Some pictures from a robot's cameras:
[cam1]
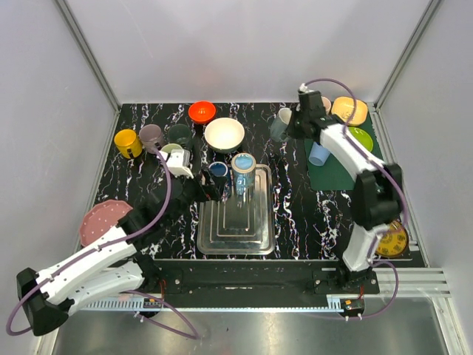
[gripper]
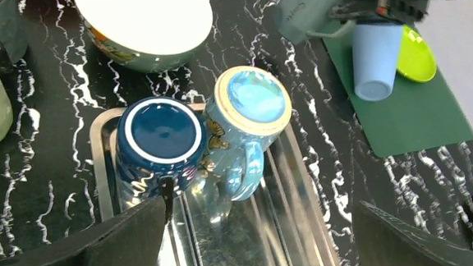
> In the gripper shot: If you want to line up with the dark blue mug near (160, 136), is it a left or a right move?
I'm going with left.
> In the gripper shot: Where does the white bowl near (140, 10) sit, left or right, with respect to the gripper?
Left, no doubt.
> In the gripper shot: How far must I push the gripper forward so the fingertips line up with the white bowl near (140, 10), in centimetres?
Roughly 29.9 cm ahead of the tips.
